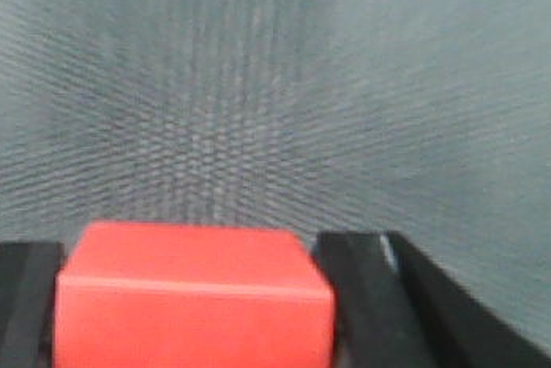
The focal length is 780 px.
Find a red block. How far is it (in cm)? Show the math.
Pixel: (191, 332)
Endpoints: (54, 352), (330, 352)
Span in pixels = 330 − 54 = 276 px
Real span ≈ 3.3 cm
Depth = focal length × real span ÷ span in pixels = 780 × 3.3 ÷ 276 = 9.3 cm
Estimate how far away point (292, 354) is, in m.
0.093
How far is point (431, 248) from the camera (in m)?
0.162
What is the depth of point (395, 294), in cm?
9.5
